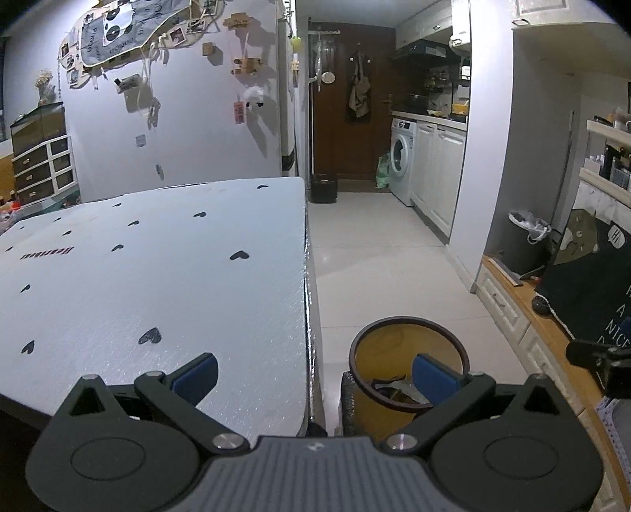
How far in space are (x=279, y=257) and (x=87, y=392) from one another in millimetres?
329

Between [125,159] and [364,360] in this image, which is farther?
[125,159]

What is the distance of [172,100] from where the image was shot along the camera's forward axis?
98.7cm

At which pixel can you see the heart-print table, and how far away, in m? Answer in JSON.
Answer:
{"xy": [157, 276], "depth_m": 0.359}

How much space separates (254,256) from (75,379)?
0.905 ft

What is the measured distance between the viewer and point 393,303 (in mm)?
1492

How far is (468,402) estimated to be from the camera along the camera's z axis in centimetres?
7.4

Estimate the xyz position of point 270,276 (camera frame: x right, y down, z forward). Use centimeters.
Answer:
(-5.4, -1.3, 35.4)

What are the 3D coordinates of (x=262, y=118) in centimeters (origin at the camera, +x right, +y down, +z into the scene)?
(-22.3, -71.3, 108.1)

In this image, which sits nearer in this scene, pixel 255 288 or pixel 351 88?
pixel 255 288

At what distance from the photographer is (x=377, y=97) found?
2.70 metres

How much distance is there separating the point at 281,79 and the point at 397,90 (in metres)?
2.37

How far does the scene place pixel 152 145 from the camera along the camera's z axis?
1096 millimetres

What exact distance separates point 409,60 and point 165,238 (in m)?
3.17

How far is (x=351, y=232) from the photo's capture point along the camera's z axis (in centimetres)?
217.8

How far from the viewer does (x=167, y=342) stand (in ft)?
0.85

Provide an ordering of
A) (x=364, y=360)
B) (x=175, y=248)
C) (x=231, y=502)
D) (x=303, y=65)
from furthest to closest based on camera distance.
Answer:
(x=303, y=65) → (x=364, y=360) → (x=175, y=248) → (x=231, y=502)

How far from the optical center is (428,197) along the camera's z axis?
85.48 inches
